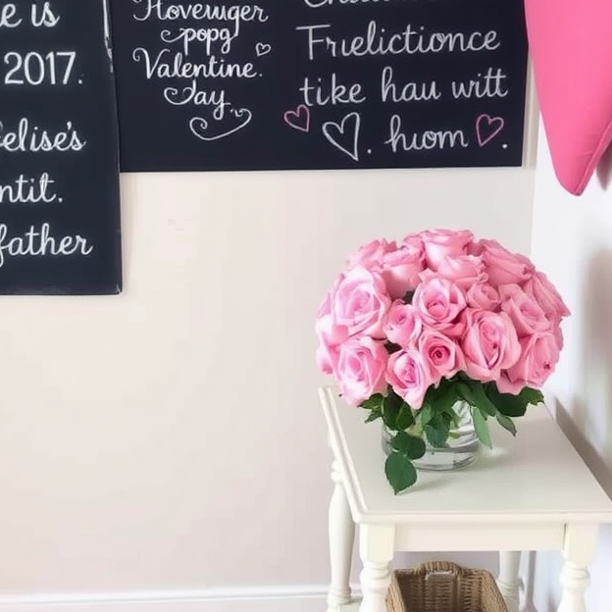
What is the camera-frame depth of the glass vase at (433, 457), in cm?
188.4
